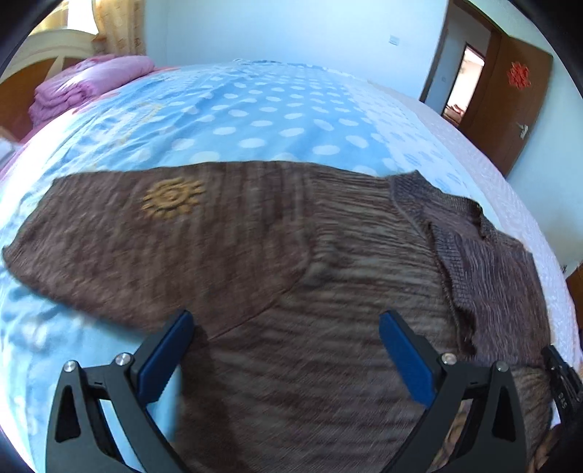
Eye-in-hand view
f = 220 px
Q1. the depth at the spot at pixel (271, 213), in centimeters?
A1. It's about 16.7 cm away.

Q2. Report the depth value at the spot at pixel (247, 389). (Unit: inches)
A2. About 3.7 in from the camera.

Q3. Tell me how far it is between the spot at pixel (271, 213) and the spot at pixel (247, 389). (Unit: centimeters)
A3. It's about 12.2 cm.

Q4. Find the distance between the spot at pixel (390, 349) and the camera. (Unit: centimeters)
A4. Depth: 9.2 cm.

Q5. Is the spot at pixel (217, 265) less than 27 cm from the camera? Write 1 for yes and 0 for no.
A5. 1

